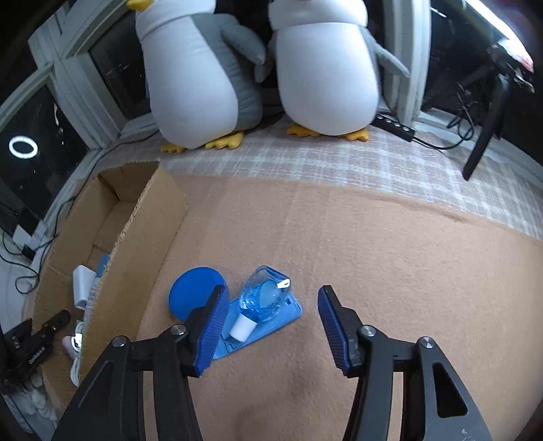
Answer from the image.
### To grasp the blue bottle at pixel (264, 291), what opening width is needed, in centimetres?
2.8 centimetres

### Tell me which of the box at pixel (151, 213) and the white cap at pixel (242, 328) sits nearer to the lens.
the white cap

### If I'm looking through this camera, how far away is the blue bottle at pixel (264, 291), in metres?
0.139 metres

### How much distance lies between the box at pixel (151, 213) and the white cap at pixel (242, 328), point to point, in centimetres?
11.9 centimetres

